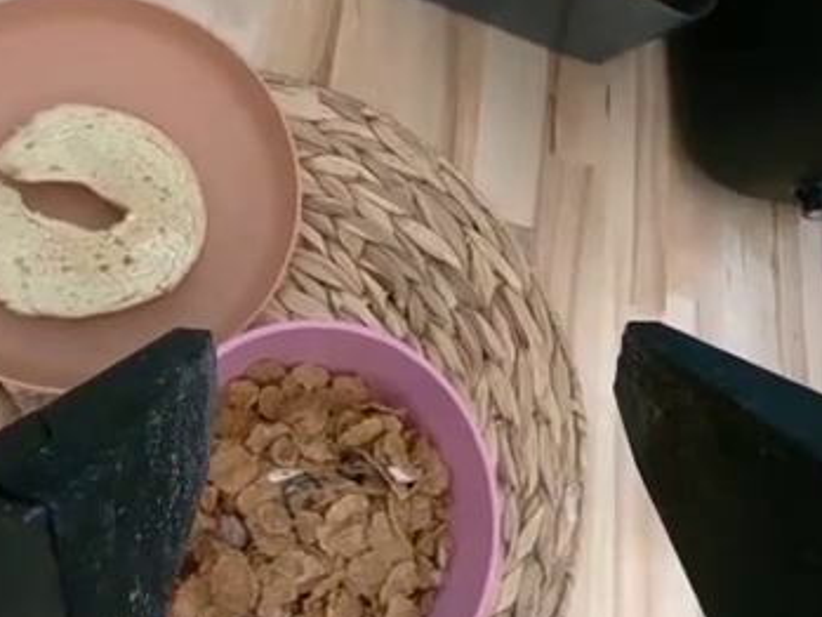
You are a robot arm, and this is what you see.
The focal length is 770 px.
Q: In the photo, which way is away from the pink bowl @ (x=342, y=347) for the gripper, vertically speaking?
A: Up.
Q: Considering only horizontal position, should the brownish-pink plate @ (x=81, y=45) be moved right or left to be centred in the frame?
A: Right.
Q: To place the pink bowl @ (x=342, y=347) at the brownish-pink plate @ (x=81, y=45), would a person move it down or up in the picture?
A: Up.
